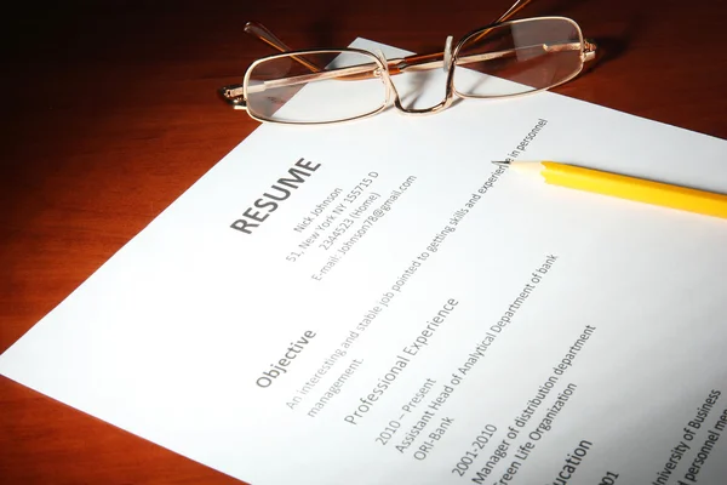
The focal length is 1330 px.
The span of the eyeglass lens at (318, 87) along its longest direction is 4.9 cm.
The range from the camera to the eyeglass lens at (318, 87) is 47.8 cm.
